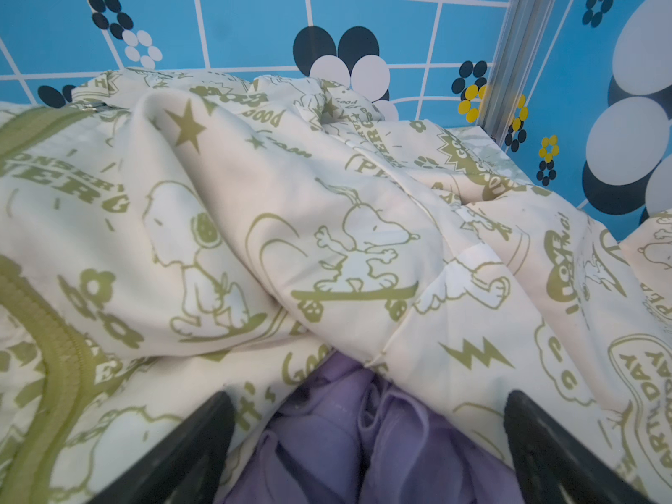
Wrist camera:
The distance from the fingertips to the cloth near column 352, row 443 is 0.9 inches.
